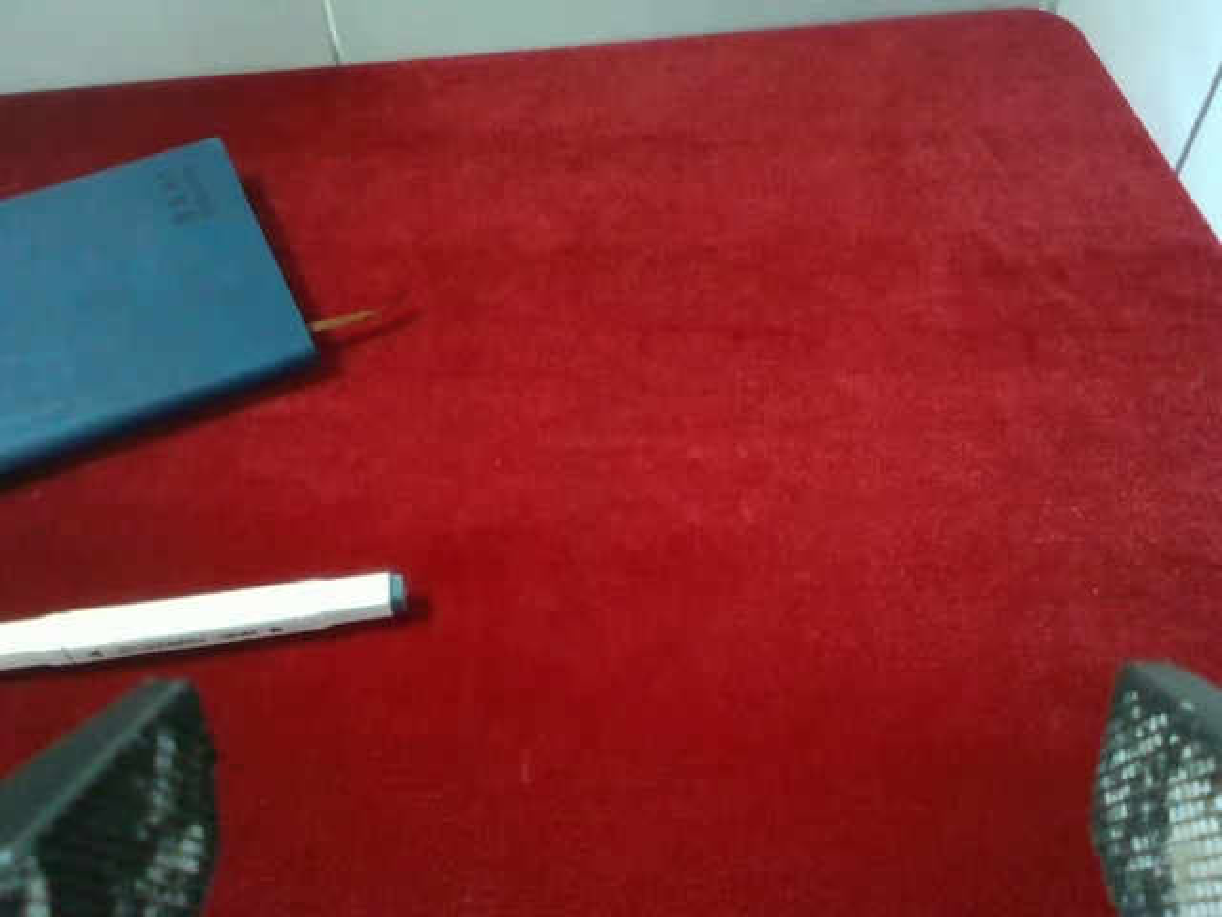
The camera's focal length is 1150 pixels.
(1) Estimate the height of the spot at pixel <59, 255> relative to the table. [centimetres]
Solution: 2.0 cm
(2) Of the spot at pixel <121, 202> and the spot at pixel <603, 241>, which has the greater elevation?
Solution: the spot at pixel <121, 202>
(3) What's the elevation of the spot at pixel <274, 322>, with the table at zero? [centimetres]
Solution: 1.8 cm
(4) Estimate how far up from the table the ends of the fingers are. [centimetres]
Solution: 24.5 cm
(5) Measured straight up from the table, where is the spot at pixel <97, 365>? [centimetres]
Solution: 1.8 cm
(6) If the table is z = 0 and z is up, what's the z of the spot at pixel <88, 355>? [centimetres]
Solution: 1.8 cm
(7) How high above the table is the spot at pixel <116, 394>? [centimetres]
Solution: 1.7 cm
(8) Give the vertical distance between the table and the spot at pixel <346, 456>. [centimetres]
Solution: 0.0 cm
